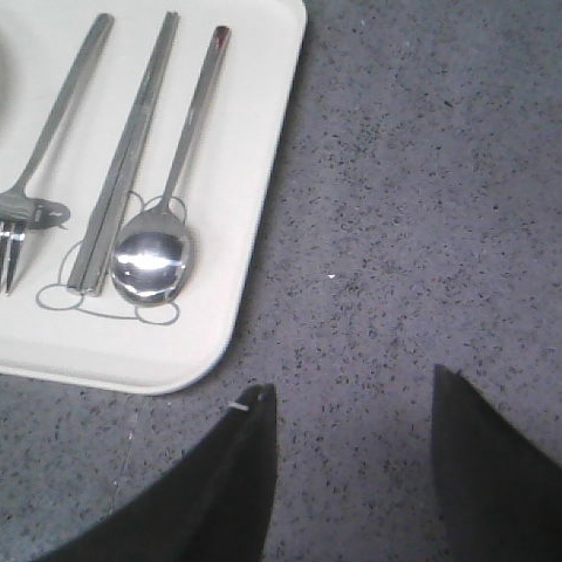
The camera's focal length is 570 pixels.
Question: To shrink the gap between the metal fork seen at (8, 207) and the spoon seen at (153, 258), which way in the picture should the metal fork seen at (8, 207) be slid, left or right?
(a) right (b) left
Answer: a

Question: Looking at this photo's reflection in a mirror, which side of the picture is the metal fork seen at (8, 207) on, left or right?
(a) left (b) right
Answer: b

